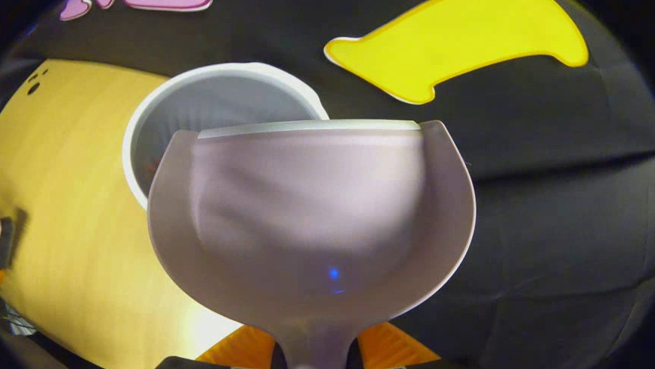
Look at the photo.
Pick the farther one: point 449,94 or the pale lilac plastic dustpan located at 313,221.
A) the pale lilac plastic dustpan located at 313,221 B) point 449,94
B
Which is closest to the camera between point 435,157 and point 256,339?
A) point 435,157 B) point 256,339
B
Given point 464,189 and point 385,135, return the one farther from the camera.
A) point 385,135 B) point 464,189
A
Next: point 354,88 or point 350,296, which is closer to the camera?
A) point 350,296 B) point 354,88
A
